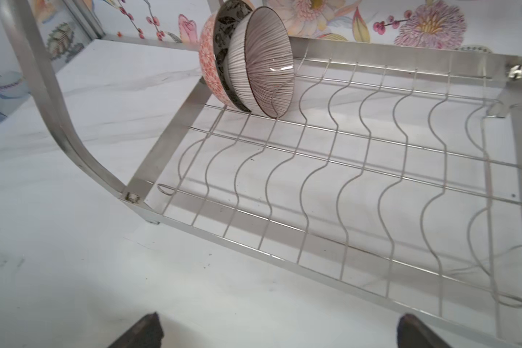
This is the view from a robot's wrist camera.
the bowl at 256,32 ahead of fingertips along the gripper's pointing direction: 29cm.
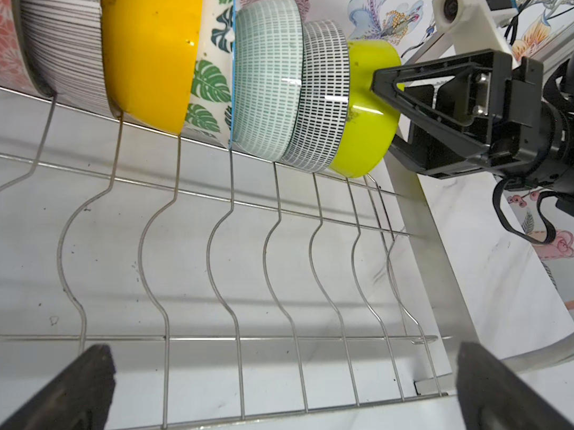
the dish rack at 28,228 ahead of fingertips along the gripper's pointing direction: 10cm.
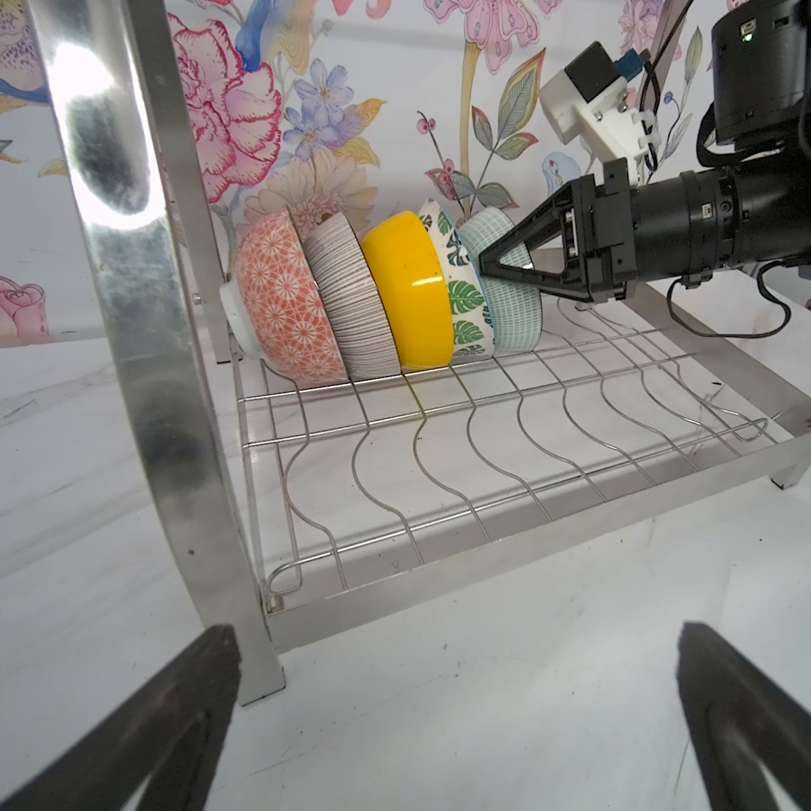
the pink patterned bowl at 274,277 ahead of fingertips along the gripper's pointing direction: 20cm.
